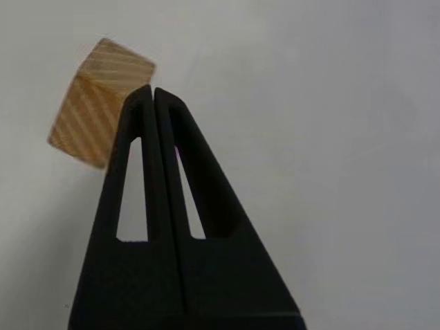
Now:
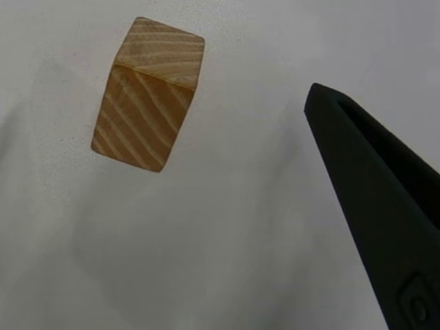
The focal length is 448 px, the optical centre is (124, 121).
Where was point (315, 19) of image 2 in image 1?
[249, 62]
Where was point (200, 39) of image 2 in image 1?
[151, 64]
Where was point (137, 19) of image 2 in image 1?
[102, 40]
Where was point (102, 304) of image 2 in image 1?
[37, 276]
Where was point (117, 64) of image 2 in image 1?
[79, 75]
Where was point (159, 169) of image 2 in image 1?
[102, 166]
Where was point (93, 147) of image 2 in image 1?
[49, 141]
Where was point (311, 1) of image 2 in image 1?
[247, 47]
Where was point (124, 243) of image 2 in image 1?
[64, 226]
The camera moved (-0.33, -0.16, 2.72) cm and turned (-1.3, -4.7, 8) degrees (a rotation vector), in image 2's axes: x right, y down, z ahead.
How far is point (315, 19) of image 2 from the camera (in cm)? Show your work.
Match in image 1: (249, 62)
Lens distortion: small
Corrected for the turn = (249, 62) rotated by (1.3, 4.7, -8) degrees = (280, 30)
Shift in x = 280 - 315 = -35 px
Pixels from centre = 280 - 124 = 156 px
Depth = (focal length * move right - pixels from centre * move ahead) / shift = (448 * (-0.33) - 156 * 2.72) / (-35) = (-147.84 - 424.32) / (-35) = -572.16 / (-35) = 16.3 cm
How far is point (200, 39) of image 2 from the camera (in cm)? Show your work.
Match in image 1: (151, 64)
Lens distortion: small
Corrected for the turn = (151, 64) rotated by (1.3, 4.7, -8) degrees = (179, 47)
Shift in x = 179 - 200 = -21 px
Pixels from centre = 179 - 124 = 55 px
Depth = (focal length * move right - pixels from centre * move ahead) / shift = (448 * (-0.33) - 55 * 2.72) / (-21) = (-147.84 - 149.6) / (-21) = -297.44 / (-21) = 14.2 cm
